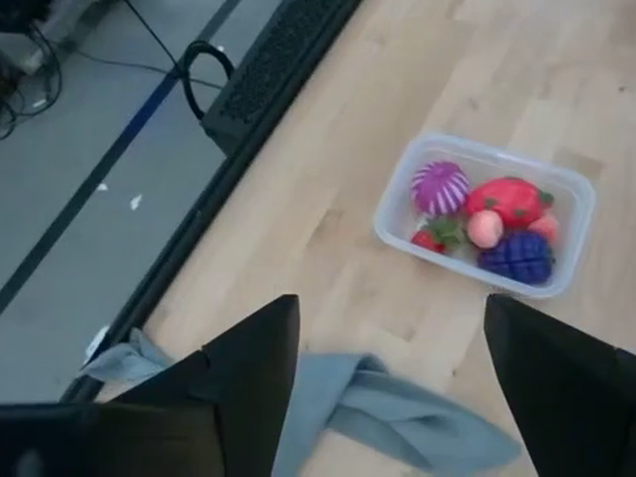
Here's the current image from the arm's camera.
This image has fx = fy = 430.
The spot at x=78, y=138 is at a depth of 181 cm.
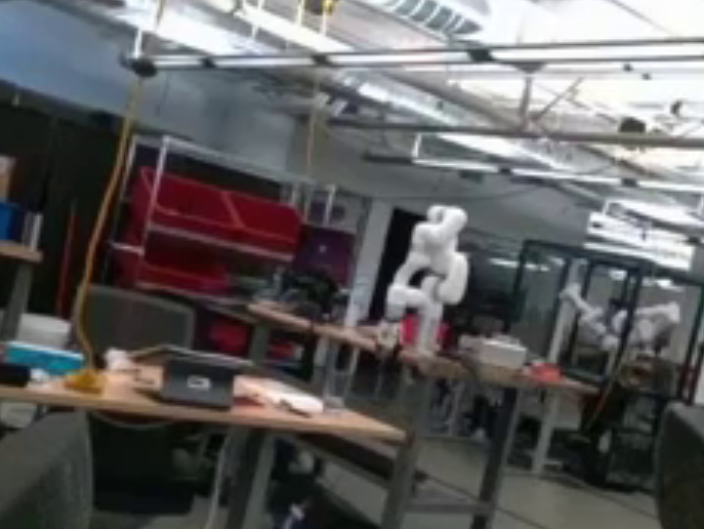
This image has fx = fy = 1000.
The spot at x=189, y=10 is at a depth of 529 cm.
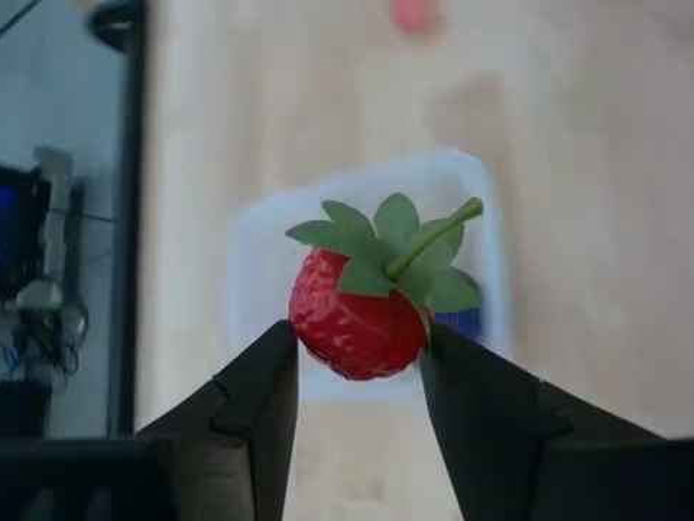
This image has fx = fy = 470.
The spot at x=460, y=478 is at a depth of 9 cm.
